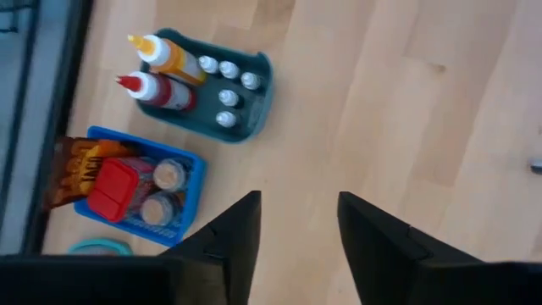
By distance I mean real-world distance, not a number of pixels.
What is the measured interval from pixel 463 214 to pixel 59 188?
0.436m

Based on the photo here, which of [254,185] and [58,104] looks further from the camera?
[58,104]

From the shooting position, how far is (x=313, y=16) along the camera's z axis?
332 mm

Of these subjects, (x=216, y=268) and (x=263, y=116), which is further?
(x=263, y=116)

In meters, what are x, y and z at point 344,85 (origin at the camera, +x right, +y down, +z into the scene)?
(0.085, -0.084, 0.327)

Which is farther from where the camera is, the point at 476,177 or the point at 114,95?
the point at 114,95

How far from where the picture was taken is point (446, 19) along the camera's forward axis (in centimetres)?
30.3

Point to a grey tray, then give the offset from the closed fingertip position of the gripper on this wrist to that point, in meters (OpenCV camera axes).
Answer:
(255,94), offset (-0.033, -0.095, 0.235)

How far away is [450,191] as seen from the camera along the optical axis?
30.8 cm

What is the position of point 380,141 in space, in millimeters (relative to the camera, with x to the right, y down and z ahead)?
(126, -16, 321)

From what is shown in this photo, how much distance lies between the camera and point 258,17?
0.346m

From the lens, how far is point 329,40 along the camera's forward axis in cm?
32.9

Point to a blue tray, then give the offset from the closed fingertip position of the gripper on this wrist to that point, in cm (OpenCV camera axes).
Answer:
(190,203), offset (-10.9, 3.9, 21.8)

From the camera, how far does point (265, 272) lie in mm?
354

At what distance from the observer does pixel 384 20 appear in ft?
1.037

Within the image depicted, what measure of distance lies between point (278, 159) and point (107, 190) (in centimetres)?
19.7

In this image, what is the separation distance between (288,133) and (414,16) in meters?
0.196

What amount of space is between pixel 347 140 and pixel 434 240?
268 mm

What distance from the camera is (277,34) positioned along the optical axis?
0.342 meters
